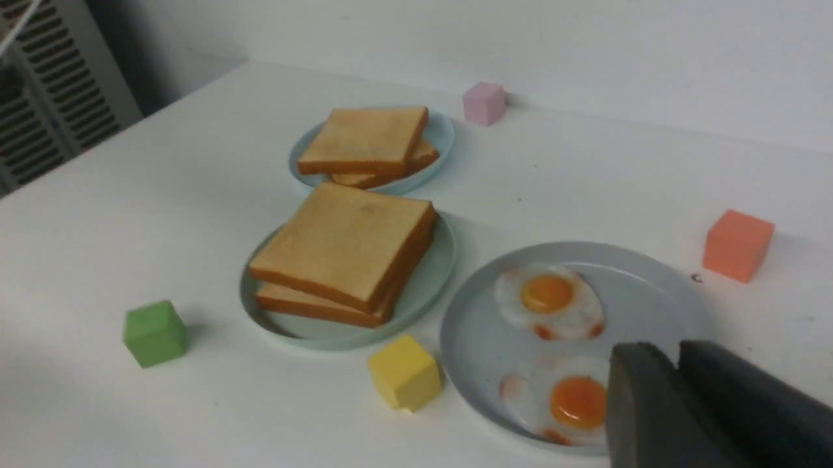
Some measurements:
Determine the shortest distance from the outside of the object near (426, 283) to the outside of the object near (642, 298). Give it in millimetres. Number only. 20
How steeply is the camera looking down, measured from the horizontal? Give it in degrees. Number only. 38
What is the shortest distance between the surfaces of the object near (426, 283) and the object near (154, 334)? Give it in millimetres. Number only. 48
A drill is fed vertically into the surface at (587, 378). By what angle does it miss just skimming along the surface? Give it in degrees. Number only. 79
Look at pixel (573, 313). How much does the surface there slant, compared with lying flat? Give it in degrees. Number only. 2
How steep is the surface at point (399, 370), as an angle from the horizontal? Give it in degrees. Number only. 3
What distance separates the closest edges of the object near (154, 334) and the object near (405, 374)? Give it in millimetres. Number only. 172
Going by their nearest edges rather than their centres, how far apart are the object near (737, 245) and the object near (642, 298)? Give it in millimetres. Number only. 29
